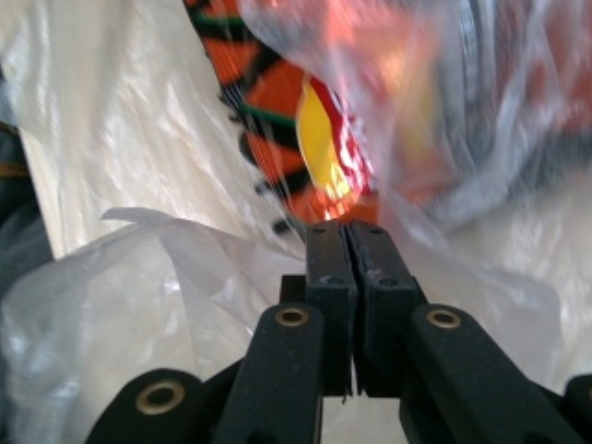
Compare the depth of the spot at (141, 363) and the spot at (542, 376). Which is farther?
spot at (141, 363)
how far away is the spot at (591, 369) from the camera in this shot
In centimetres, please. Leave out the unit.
14.0
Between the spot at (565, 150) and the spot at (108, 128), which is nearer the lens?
spot at (565, 150)
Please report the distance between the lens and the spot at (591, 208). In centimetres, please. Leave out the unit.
16.0
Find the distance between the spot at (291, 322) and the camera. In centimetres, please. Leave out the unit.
6.9
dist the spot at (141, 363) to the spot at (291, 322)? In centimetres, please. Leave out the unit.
12.6
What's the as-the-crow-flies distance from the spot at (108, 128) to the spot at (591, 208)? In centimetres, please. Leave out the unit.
21.3
